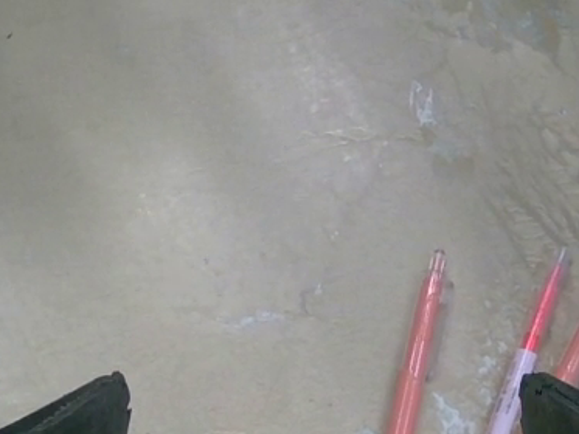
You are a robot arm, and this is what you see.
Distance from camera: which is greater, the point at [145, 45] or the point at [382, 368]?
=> The point at [145, 45]
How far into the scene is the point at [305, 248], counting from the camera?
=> Approx. 31.3 cm
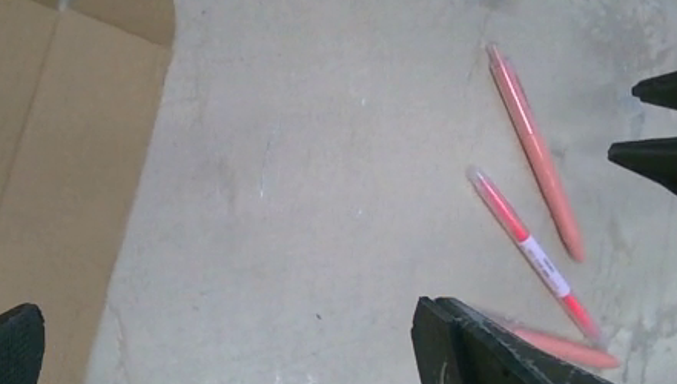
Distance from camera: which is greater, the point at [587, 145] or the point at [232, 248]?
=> The point at [587, 145]
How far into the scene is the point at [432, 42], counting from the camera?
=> Approx. 37.4 cm
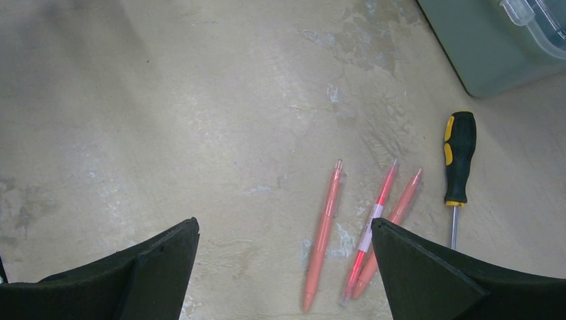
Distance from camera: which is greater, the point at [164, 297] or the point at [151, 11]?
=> The point at [151, 11]
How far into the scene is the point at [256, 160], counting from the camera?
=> Approx. 30.6 cm
